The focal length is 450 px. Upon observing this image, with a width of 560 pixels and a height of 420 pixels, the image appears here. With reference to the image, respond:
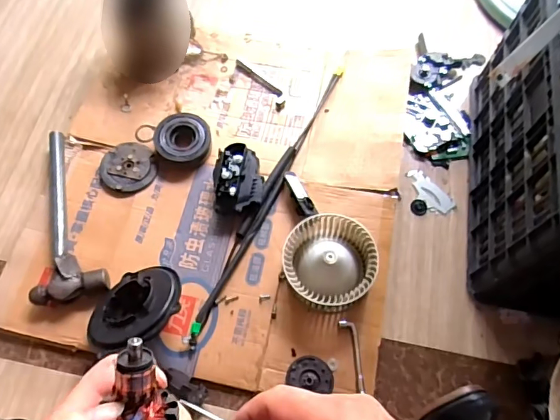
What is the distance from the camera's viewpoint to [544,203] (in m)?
0.60

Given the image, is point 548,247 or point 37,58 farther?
point 37,58

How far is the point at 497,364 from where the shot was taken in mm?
724

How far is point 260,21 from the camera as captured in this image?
1.02 meters

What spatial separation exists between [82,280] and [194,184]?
25.4cm

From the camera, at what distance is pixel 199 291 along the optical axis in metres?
0.74

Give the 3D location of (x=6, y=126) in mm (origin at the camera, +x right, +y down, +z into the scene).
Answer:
(-549, -168, 887)

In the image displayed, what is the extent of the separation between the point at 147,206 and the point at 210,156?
0.15 metres

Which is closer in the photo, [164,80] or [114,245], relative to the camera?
[114,245]

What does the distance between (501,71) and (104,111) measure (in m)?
0.70

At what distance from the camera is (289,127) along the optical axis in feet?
2.88

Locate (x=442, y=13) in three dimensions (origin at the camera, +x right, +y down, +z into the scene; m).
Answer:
(0.352, -0.424, 1.000)

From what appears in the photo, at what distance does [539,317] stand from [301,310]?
37.7 centimetres

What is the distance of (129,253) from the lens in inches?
30.11

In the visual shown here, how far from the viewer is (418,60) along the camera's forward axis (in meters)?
0.94

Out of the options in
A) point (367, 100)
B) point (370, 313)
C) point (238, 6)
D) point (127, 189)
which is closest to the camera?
point (370, 313)

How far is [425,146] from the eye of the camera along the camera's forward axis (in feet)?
2.83

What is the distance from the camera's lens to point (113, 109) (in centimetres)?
88.9

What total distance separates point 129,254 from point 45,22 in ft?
2.07

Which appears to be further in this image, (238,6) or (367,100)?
(238,6)

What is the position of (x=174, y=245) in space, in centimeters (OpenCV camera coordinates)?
(-18.2, 6.2, 77.7)

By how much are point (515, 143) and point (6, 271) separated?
83.9cm

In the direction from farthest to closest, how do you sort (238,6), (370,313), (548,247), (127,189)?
(238,6) > (127,189) > (370,313) > (548,247)
